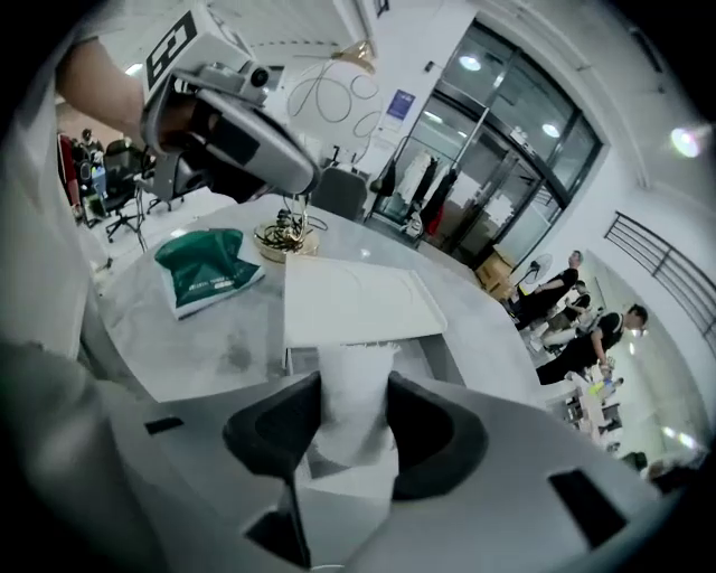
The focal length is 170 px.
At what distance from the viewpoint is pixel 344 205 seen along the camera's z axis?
1214mm

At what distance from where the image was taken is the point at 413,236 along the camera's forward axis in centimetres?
272.9

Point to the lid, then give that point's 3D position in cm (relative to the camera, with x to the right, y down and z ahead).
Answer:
(352, 297), at (-0.6, 0.8, 22.2)

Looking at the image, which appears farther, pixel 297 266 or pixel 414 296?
pixel 414 296

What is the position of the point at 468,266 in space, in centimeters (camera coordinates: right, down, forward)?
(238.3, -52.4, 324.6)

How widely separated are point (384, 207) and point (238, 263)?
10.574 feet

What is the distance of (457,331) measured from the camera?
15.17 inches

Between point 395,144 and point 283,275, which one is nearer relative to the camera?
point 283,275

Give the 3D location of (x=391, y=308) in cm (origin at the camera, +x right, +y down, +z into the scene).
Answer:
(4.8, 2.5, 23.9)

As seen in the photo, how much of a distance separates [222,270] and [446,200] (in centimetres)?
334.8

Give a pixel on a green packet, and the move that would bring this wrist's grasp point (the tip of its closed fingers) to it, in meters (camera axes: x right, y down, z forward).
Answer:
[207,270], offset (-0.204, -0.083, 0.086)

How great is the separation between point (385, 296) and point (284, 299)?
14.3cm

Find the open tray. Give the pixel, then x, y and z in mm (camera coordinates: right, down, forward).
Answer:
(431, 359), at (129, 120, 270)

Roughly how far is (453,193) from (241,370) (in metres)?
3.429

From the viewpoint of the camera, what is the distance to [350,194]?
1.140 m

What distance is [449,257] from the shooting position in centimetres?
310.3

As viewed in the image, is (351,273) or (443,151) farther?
(443,151)

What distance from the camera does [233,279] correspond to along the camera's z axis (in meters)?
0.218

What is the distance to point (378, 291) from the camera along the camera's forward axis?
0.826 ft

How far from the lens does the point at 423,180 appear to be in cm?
211.0
